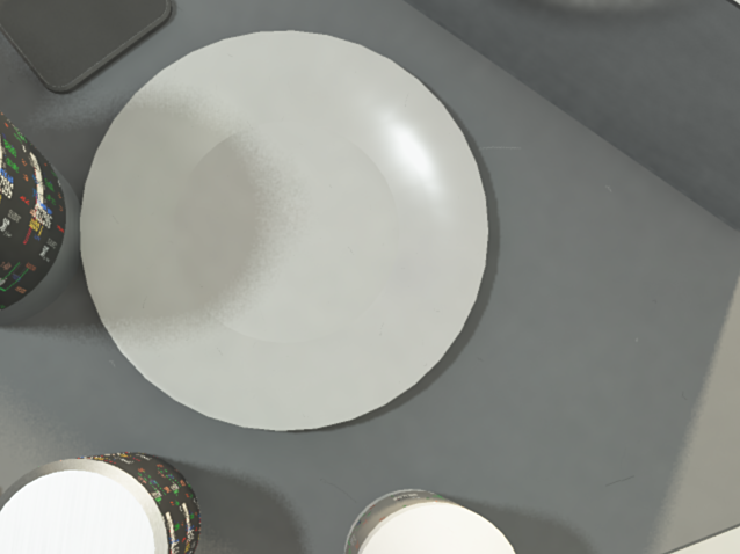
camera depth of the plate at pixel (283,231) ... 508 millimeters
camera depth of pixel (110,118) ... 516 millimeters
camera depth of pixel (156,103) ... 502 millimeters
